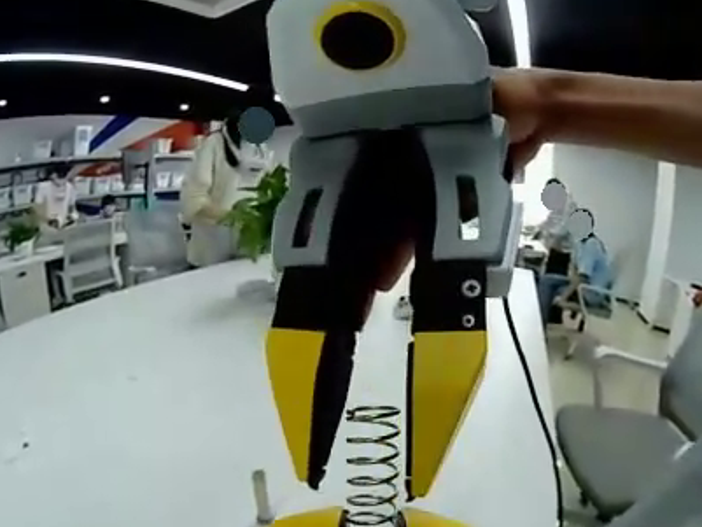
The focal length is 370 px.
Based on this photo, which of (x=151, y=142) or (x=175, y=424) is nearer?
(x=175, y=424)

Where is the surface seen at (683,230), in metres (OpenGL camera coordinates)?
(4.110, 0.707, -3.262)

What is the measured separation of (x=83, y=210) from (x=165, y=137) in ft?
6.131

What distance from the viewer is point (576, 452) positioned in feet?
2.376

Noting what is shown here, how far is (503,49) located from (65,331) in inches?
167.20

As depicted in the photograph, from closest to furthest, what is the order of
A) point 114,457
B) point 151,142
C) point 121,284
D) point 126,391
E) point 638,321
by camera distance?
point 114,457 → point 126,391 → point 121,284 → point 638,321 → point 151,142

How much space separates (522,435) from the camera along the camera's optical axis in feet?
1.302

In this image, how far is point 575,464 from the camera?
27.16 inches

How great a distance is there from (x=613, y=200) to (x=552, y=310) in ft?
9.083

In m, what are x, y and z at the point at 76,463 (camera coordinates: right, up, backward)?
(-0.326, -0.204, -0.292)

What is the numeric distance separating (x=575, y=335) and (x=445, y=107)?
3.579 metres

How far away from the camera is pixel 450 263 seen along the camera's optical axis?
0.345 feet

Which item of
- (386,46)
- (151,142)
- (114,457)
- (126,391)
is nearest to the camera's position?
(386,46)

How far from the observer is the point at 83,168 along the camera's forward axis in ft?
13.830

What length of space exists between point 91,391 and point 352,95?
0.574 metres

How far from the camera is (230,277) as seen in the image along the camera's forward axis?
122.5 cm

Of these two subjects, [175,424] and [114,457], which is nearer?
[114,457]

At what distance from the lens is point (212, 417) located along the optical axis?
420 millimetres

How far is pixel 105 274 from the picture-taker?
251.2 cm

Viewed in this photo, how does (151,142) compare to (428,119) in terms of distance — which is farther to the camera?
(151,142)

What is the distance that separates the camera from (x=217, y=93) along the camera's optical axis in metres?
5.398

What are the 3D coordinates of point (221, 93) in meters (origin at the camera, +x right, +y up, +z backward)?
(-2.132, 2.895, -5.433)

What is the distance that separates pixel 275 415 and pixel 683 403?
47.05 inches
